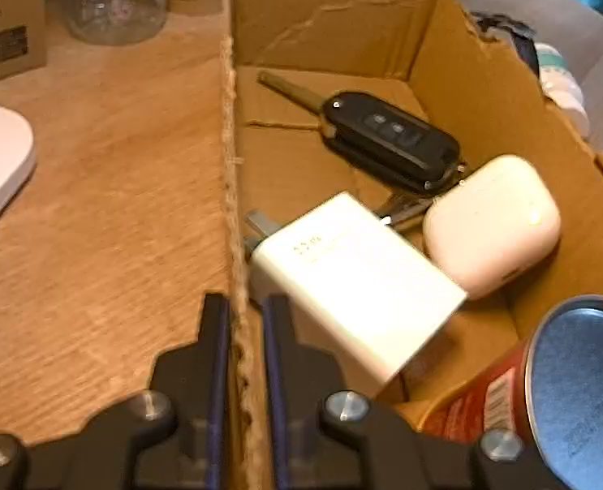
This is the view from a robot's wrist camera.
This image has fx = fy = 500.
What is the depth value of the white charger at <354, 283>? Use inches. The z-distance from the camera to the white charger at <354, 283> is 5.8 inches.
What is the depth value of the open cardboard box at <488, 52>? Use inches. The z-distance from the camera to the open cardboard box at <488, 52> is 8.2 inches.
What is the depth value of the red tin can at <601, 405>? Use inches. The z-distance from the camera to the red tin can at <601, 405> is 3.7 inches.
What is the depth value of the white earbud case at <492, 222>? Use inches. The z-distance from the camera to the white earbud case at <492, 222> is 6.7 inches.
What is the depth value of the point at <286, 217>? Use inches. The z-distance from the camera to the point at <286, 217> is 7.9 inches.
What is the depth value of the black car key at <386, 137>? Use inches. The z-distance from the camera to the black car key at <386, 137> is 8.4 inches.
